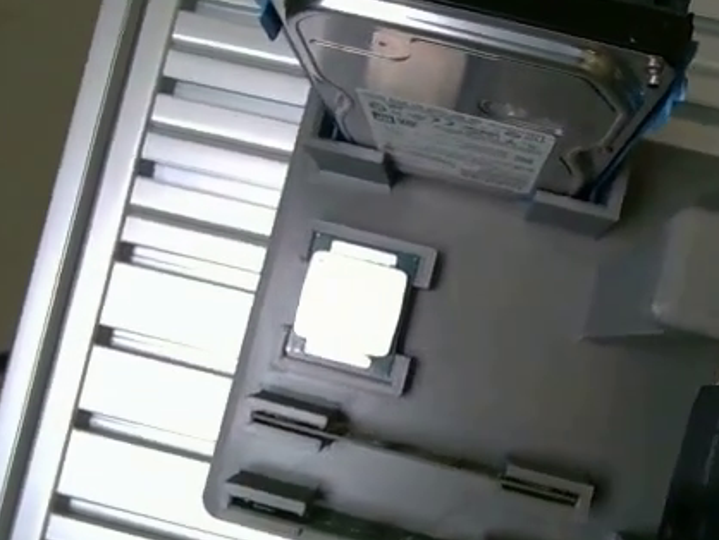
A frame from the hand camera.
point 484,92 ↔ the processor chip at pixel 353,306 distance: 13 centimeters
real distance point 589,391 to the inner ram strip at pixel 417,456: 8 centimeters
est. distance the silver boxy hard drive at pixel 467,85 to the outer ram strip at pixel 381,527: 19 centimeters
